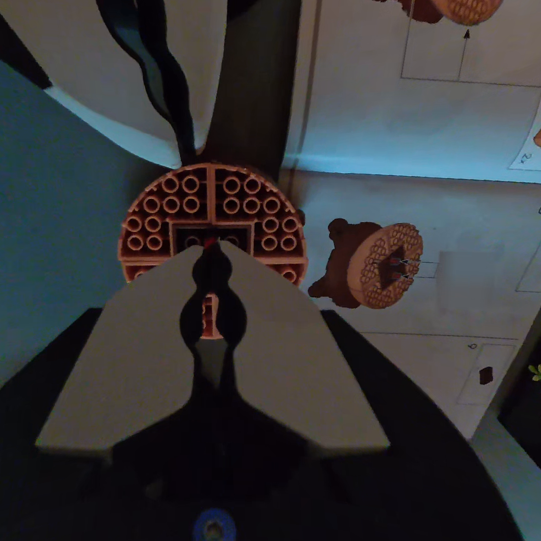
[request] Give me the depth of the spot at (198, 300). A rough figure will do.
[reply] I'd say 0.10 m.
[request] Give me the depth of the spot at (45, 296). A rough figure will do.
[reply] I'd say 0.21 m.
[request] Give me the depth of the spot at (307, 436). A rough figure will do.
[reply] I'd say 0.07 m.
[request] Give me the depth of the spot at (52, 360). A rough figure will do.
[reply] I'd say 0.07 m.
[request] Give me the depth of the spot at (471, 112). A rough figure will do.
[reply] I'd say 0.20 m.
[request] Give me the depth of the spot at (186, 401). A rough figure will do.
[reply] I'd say 0.07 m.
